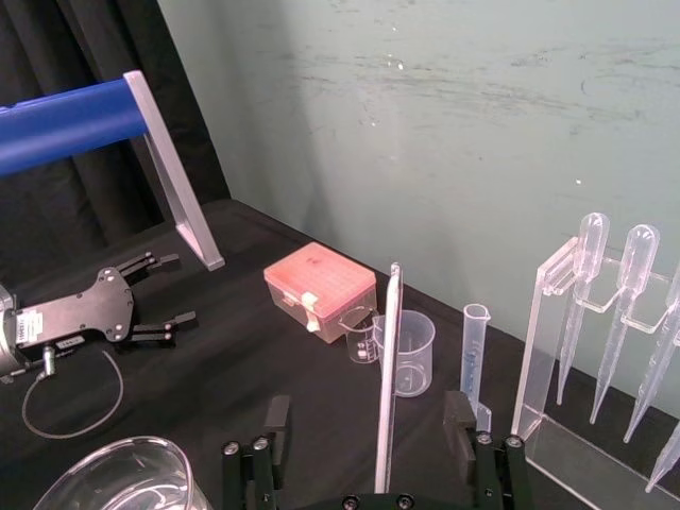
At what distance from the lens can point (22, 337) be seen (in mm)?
365

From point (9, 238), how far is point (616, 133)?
131.2 centimetres

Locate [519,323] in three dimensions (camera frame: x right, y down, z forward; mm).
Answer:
(340, 120, 812)

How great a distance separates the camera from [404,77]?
0.723m

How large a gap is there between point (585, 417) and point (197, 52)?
1.337 m

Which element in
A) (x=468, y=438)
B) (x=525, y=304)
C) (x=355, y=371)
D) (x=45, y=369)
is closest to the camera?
(x=468, y=438)

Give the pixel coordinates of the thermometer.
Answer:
(388, 372)

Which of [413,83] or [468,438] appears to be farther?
[413,83]

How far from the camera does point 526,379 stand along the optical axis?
29.0cm

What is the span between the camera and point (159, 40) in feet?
2.665

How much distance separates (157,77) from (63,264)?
0.610 m

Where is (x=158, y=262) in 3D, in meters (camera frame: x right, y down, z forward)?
(-0.194, 0.001, 0.438)

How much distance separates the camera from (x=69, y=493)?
25.0 centimetres

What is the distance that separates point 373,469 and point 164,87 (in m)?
0.829

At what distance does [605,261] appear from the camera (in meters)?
0.249

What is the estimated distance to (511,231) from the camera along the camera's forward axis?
28.15 inches

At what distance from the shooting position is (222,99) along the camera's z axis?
1273 millimetres

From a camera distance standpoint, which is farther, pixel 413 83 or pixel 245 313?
pixel 413 83
